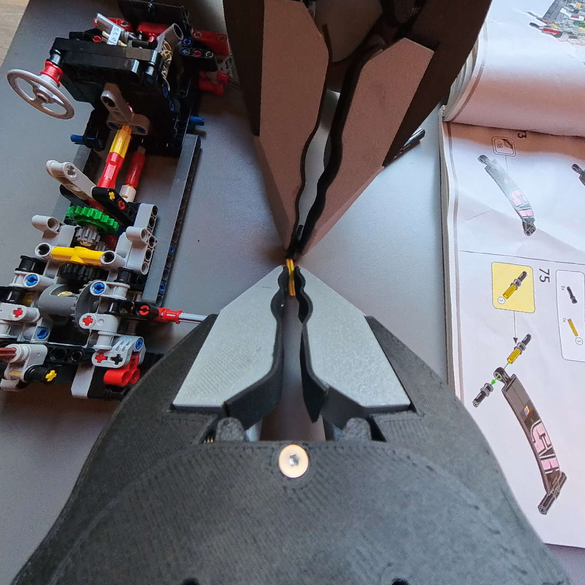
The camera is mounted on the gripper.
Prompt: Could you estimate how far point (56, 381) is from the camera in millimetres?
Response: 109mm

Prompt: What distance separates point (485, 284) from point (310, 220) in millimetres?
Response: 119mm

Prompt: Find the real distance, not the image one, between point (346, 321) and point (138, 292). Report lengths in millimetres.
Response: 116mm

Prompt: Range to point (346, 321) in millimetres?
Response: 93mm

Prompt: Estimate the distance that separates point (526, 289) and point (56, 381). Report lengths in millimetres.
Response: 260mm

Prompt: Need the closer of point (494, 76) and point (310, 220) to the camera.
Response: Point (310, 220)

